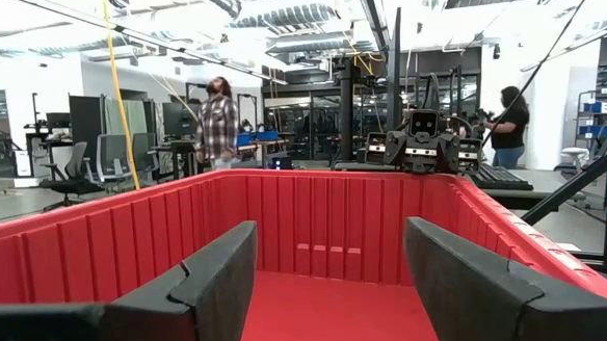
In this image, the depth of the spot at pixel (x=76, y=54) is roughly 5071 mm.
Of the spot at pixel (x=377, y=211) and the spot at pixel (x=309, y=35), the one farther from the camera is the spot at pixel (x=309, y=35).
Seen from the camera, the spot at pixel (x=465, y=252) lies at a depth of 79 mm.
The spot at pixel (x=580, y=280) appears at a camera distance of 173 mm.
